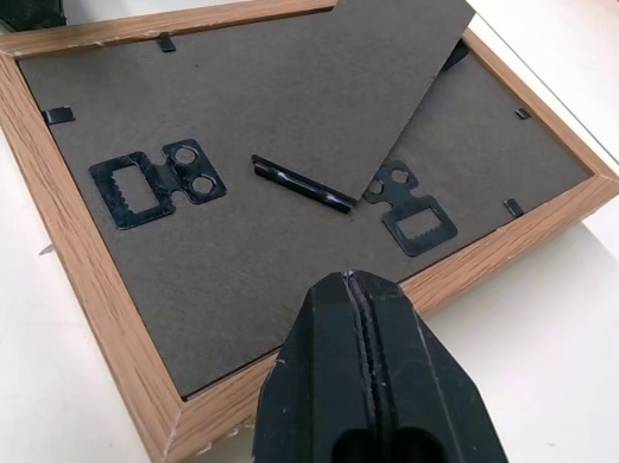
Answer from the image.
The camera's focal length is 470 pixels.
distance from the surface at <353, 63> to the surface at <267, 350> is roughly 10 centimetres
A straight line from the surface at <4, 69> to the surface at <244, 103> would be 6 centimetres long.
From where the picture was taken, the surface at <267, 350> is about 10 centimetres away.
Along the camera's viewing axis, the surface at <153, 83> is 14 centimetres out.
